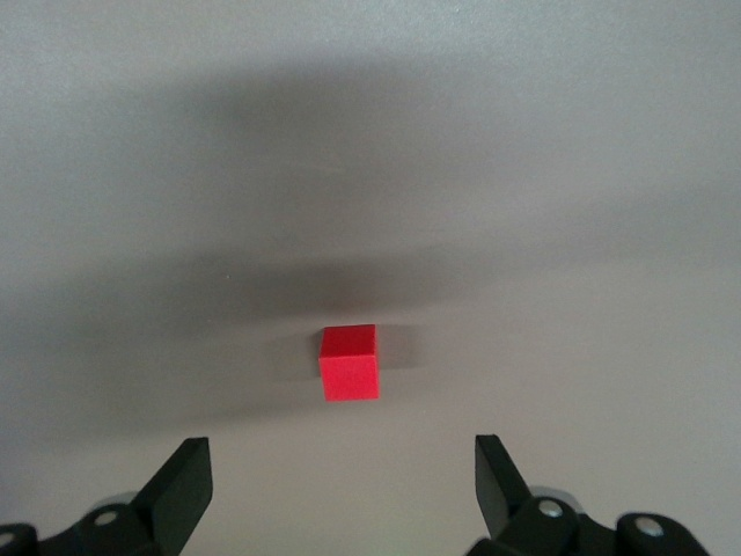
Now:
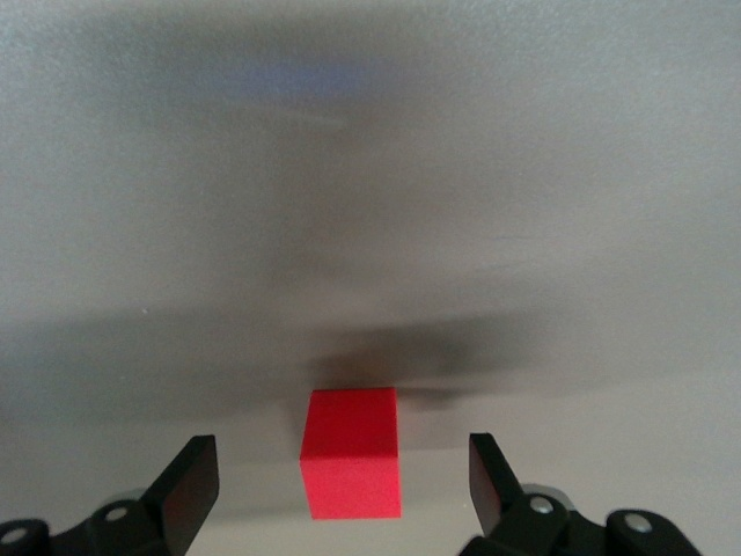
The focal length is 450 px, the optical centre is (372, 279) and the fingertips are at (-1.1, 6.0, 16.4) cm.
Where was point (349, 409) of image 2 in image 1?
[348, 335]
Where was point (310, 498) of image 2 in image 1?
[324, 384]
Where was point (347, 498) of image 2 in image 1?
[347, 384]
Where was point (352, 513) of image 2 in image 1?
[350, 396]
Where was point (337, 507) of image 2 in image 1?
[340, 391]
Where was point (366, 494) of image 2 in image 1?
[358, 380]
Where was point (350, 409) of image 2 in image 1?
[349, 335]
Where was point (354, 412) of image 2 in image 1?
[352, 336]
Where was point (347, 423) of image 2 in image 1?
[347, 341]
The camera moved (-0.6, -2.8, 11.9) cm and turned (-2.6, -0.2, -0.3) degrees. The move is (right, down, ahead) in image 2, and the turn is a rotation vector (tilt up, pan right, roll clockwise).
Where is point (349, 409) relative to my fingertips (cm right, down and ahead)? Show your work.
Match in image 1: (348, 335)
Lens distortion: small
With the camera's turn undone = (348, 335) rotated by (2.6, 0.2, 0.3) degrees = (349, 314)
Parallax in y = 314 - 409 = -95 px
Pixels from centre = 314 - 279 = 35 px
Depth = (focal length * move down - pixels from centre * move ahead) / parallax = (450 * (-2.8) - 35 * 11.9) / (-95) = (-1260 - 416.5) / (-95) = -1676.5 / (-95) = 17.6 cm
Right of the camera = (x - centre x) * depth / focal length = (349 - 372) * 17.6 / 450 = -0.9 cm
Down from the camera = (y - centre y) * depth / focal length = (409 - 279) * 17.6 / 450 = 5.1 cm
Offset = (right, down, depth) - fingertips = (-0.9, 5.1, 17.6) - (-1.1, 6.0, 16.4) = (0.2, -0.9, 1.2) cm
If I closed now, would that point be between the fingertips? maybe
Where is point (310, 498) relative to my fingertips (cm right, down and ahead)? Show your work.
Match in image 1: (324, 384)
Lens distortion: small
With the camera's turn undone = (324, 384) rotated by (2.6, 0.2, 0.3) degrees = (326, 362)
Parallax in y = 362 - 498 = -136 px
Pixels from centre = 362 - 279 = 83 px
Depth = (focal length * move down - pixels from centre * move ahead) / parallax = (450 * (-2.8) - 83 * 11.9) / (-136) = (-1260 - 987.7) / (-136) = -2247.7 / (-136) = 16.5 cm
Right of the camera = (x - centre x) * depth / focal length = (310 - 372) * 16.5 / 450 = -2.3 cm
Down from the camera = (y - centre y) * depth / focal length = (498 - 279) * 16.5 / 450 = 8.0 cm
Offset = (right, down, depth) - fingertips = (-2.3, 8.0, 16.5) - (-1.1, 6.0, 16.4) = (-1.2, 2.0, 0.1) cm
If I closed now, would that point be between the fingertips? no
